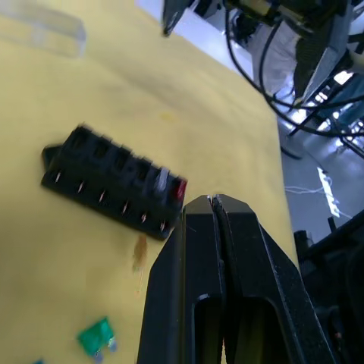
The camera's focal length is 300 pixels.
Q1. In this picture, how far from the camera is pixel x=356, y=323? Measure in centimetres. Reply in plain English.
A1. Close to 29.1 centimeters.

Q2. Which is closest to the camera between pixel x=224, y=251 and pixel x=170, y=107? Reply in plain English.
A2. Pretty sure it's pixel x=224, y=251.

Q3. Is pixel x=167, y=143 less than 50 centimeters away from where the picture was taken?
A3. Yes.

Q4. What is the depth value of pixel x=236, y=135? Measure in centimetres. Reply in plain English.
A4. Close to 37.7 centimeters.

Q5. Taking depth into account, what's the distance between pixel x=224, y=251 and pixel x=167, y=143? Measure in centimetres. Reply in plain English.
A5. 23.0 centimeters

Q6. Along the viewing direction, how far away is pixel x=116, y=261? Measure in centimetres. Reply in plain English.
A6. 18.9 centimeters from the camera.

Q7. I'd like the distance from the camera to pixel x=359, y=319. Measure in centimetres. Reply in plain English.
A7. 29.0 centimeters or so.

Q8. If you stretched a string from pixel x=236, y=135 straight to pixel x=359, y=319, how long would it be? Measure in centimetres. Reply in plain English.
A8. Roughly 23.6 centimeters in a straight line.

